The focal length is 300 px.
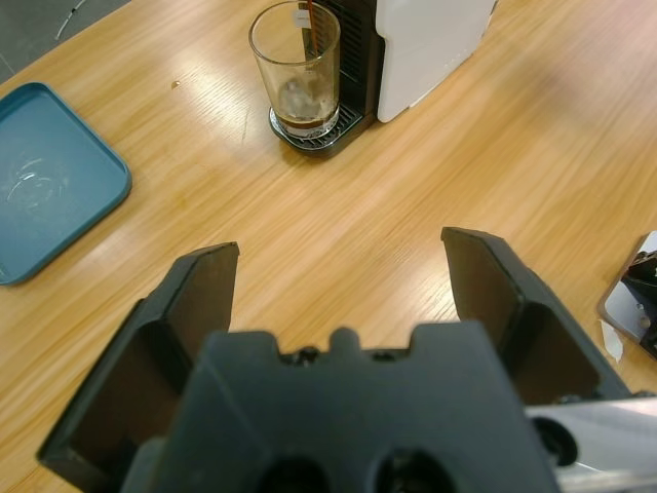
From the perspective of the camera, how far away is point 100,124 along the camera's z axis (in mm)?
347

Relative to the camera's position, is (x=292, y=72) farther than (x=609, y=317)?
No

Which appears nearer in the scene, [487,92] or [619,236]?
[619,236]

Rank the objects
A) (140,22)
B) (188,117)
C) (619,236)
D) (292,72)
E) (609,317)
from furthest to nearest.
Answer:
(140,22)
(188,117)
(619,236)
(609,317)
(292,72)

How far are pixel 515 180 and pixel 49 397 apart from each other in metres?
0.478

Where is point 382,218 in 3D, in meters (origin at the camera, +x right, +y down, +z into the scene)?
(0.047, -0.048, 0.302)

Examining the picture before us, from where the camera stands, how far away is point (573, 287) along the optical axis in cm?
27.6

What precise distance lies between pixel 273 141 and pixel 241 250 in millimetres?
130

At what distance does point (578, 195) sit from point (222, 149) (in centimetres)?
37.4

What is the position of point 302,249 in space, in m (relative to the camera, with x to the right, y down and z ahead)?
(-0.032, -0.017, 0.293)

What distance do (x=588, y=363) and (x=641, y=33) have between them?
592 millimetres

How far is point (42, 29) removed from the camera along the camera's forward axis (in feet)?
5.076

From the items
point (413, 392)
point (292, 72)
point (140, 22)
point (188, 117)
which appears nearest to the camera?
point (413, 392)

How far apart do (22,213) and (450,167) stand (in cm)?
45.2

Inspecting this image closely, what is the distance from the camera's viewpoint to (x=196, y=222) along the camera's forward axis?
305 millimetres

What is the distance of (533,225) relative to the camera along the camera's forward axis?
0.296 m

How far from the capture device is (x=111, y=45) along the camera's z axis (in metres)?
0.390

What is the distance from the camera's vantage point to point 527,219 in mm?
298

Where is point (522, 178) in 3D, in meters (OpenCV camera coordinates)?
(0.192, -0.091, 0.314)

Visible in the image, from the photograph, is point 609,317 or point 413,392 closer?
point 413,392

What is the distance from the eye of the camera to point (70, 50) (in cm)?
39.0

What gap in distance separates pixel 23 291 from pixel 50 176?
0.129 m

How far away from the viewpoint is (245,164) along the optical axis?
32.5 centimetres
